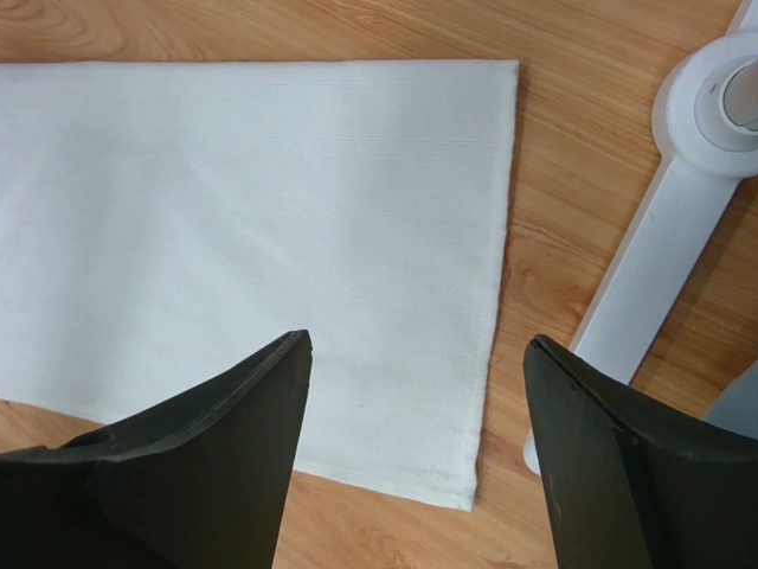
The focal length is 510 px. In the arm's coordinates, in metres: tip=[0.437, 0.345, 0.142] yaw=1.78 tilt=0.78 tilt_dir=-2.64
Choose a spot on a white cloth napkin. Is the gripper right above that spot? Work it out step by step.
White cloth napkin: pixel (179, 210)
Going straight down, the gripper lands at: (484, 282)
Offset right in the image ≈ -0.193 m
Offset up in the image ≈ 0.039 m
Image right, in the arm's axes = (cos(yaw), sin(yaw)) = (cos(1.78), sin(1.78)) = (-0.208, 0.978)
Image up, in the arm's axes = (-sin(yaw), cos(yaw)) = (-0.978, -0.208)
Move = offset right × image right + offset up × image up = -0.193 × (-0.208, 0.978) + 0.039 × (-0.978, -0.208) = (0.002, -0.197) m
Target = tip + move = (0.437, 0.345) + (0.002, -0.197) = (0.439, 0.148) m
Length of the move = √(0.002² + (-0.197)²) = 0.197 m
Lined up (within 0.02 m)? 0.197 ≥ 0.02, so no
